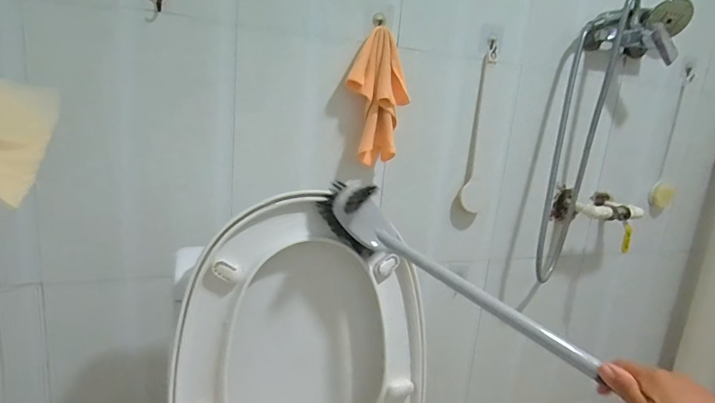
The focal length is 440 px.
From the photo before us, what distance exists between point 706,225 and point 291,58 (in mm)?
1161

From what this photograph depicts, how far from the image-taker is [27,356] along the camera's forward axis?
2.387ft

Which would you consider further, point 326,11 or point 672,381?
point 326,11

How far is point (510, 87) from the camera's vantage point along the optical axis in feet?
3.077

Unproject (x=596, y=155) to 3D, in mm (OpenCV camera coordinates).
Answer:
(560, -109, 1026)

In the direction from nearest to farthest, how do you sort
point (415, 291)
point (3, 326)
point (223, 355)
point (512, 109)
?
point (223, 355) → point (415, 291) → point (3, 326) → point (512, 109)

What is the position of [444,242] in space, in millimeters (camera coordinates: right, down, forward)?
(191, 90, 958)

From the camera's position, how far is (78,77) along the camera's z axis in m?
0.684

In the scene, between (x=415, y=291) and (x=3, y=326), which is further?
(x=3, y=326)

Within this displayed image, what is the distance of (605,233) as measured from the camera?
1107mm

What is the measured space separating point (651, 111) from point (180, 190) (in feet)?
3.621

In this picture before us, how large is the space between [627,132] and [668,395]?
0.884 metres

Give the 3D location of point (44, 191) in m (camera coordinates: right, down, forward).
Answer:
(-0.496, -0.015, 0.695)

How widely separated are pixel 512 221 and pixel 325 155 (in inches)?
18.96

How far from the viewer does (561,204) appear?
104.0cm

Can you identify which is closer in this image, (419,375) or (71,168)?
(419,375)

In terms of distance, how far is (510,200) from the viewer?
3.293 feet

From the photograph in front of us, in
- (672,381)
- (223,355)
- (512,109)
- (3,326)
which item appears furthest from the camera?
(512,109)

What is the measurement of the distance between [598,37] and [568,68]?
10.1 centimetres

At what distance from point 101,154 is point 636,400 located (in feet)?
2.603

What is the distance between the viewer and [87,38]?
67.2cm

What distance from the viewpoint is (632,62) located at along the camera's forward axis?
1.043 m

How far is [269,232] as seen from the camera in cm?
54.9
